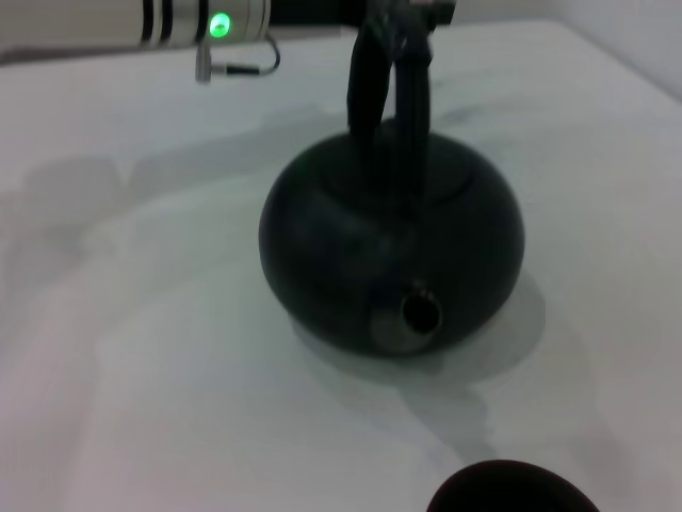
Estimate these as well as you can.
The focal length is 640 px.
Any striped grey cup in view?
No

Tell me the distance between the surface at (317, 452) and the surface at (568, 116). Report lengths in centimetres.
36.7 centimeters

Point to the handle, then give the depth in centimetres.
(412, 117), 24.8 centimeters

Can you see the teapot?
Yes

